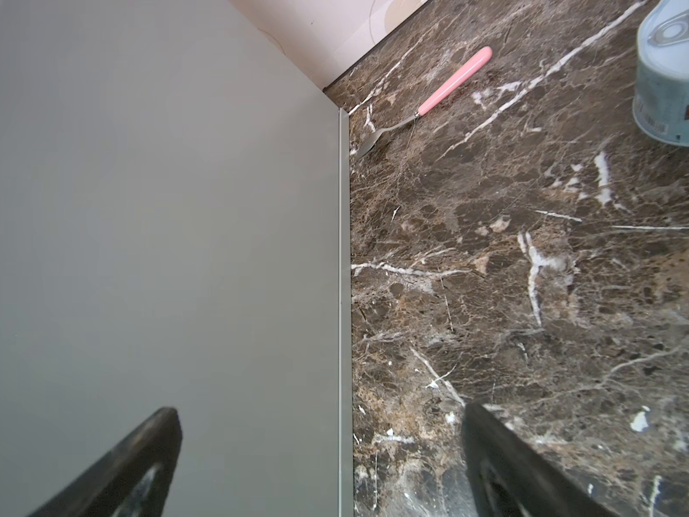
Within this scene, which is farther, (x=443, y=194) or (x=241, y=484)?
(x=443, y=194)

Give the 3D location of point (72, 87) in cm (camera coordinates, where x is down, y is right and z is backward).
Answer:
(-10.3, -17.5, -17.0)

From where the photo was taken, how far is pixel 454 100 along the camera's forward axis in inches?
12.95

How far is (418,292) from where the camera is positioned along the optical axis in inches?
11.77

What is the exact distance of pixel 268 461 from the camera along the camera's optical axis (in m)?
0.230

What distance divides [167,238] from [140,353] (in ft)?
0.247

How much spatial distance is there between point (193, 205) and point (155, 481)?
186mm

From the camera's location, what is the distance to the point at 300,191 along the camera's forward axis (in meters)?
0.327

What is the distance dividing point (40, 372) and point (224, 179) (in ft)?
0.568

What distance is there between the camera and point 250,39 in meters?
0.312

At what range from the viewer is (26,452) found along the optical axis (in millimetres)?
128

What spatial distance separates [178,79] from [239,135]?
0.063 m

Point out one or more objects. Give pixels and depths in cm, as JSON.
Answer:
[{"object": "pink-handled spoon", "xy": [443, 89], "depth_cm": 32.7}]

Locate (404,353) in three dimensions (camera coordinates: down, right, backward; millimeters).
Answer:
(88, 57, -293)

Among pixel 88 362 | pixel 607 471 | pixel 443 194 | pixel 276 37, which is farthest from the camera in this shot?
pixel 276 37

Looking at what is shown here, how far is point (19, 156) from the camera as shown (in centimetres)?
14.5

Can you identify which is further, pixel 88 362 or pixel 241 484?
pixel 241 484

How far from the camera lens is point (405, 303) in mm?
305
